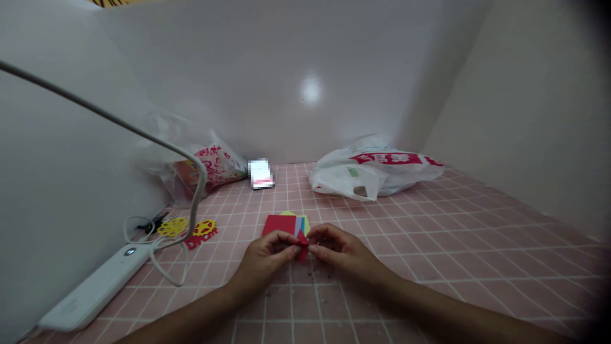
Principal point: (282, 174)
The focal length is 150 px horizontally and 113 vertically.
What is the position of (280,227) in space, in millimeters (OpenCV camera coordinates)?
(-4, 162, 345)

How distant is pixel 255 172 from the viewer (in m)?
0.545

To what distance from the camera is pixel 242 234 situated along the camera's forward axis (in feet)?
1.152

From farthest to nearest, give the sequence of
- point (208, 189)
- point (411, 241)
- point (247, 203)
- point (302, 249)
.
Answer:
1. point (208, 189)
2. point (247, 203)
3. point (411, 241)
4. point (302, 249)

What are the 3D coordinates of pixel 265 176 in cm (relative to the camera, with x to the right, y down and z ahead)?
(-5.9, 0.7, 52.3)

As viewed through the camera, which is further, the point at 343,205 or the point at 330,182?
the point at 343,205

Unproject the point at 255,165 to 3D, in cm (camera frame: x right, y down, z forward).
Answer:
(-10.5, -5.0, 58.0)

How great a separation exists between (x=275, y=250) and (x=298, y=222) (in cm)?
10.6

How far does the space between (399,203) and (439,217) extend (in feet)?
0.251

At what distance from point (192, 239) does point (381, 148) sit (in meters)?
0.686

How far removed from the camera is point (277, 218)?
37.3 cm

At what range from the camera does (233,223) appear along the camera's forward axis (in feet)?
1.266

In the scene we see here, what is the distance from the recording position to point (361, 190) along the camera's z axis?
0.425m

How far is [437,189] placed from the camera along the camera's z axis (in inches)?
16.08

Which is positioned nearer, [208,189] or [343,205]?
[343,205]

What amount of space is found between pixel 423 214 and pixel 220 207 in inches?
20.79

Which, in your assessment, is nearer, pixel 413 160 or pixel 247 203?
pixel 413 160

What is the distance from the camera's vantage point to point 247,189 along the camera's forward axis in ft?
1.708

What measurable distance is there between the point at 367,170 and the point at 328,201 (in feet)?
0.482

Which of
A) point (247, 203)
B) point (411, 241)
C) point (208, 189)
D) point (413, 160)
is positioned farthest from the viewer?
point (208, 189)

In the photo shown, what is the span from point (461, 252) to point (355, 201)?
0.204 meters

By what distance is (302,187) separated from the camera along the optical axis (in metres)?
0.492

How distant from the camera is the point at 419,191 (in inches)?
16.22
